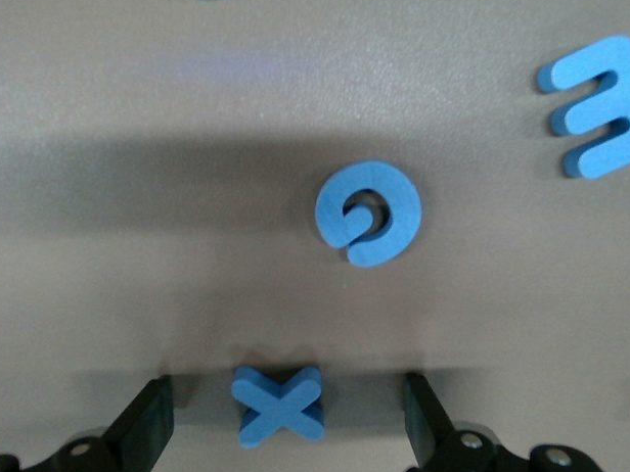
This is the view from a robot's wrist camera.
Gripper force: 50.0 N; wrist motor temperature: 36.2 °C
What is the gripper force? 50.0 N
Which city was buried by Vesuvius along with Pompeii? Herculaneum was also buried by the eruption of Vesuvius in AD 79.
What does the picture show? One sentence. Three blue letter-like shapes lie on a greyish surface, with a dark gripper's two fingers at the bottom edge around the X-shaped one.
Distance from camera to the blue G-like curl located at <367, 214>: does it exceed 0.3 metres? No.
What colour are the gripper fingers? Black
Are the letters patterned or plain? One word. Plain
